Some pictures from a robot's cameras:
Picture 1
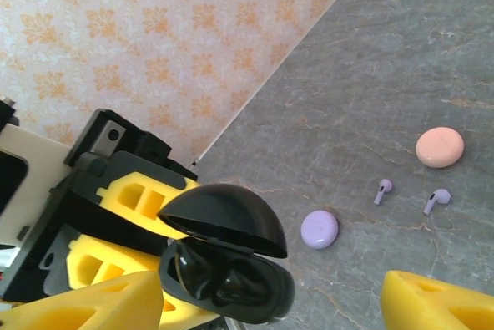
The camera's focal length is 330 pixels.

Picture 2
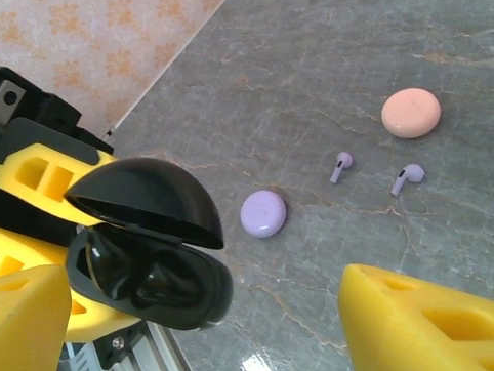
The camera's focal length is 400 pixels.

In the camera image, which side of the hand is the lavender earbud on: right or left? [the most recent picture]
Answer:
Right.
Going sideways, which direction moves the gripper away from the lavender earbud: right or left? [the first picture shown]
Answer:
Left.
